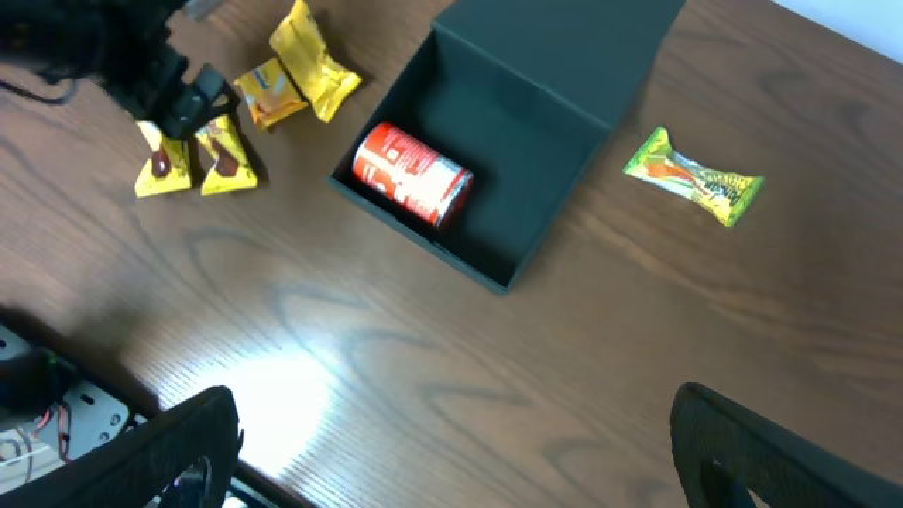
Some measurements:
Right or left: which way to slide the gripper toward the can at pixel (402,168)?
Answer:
left
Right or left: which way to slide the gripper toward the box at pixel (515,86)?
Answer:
right
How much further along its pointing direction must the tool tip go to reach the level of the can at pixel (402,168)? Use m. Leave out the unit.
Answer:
0.350
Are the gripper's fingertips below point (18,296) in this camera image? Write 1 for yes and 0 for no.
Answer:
1
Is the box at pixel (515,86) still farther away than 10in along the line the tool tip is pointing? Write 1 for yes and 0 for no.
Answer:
1
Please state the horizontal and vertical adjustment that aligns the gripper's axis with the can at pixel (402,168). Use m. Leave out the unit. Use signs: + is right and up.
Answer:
[-0.044, -0.036]
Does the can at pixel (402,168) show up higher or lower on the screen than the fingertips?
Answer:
higher
